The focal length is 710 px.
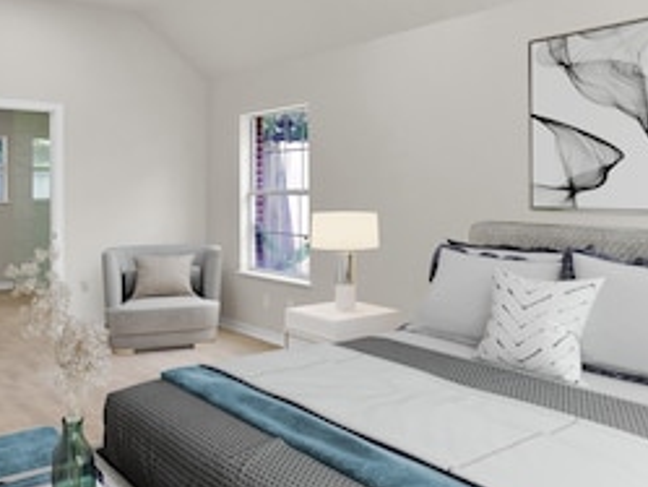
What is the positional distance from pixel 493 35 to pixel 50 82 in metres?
3.90

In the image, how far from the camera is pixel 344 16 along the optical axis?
4.62m

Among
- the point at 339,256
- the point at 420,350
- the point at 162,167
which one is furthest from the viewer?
the point at 162,167

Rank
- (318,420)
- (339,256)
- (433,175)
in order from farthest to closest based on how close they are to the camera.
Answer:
1. (339,256)
2. (433,175)
3. (318,420)

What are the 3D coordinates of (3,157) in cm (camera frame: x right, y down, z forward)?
(-377, -109, 948)

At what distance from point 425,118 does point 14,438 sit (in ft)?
9.16

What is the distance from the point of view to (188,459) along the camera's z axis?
2047mm

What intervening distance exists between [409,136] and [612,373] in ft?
7.44

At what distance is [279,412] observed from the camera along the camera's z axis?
220 centimetres

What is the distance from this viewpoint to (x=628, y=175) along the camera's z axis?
3.12m

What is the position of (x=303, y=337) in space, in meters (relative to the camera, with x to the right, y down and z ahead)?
(-0.08, 0.51, 4.14)

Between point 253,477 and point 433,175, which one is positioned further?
point 433,175

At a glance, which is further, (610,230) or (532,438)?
(610,230)

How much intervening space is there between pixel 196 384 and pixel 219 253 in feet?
12.5

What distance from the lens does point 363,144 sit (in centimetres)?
480

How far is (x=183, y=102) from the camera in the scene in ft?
22.2

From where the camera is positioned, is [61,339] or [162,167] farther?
[162,167]

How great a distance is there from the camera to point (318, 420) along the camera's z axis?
2.15 m

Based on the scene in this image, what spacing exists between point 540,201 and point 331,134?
195cm

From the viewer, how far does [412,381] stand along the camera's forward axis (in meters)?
2.44

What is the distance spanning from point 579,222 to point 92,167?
439cm

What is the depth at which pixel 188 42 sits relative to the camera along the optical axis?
20.9 ft

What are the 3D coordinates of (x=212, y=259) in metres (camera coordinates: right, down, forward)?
(-0.87, 0.11, 6.23)
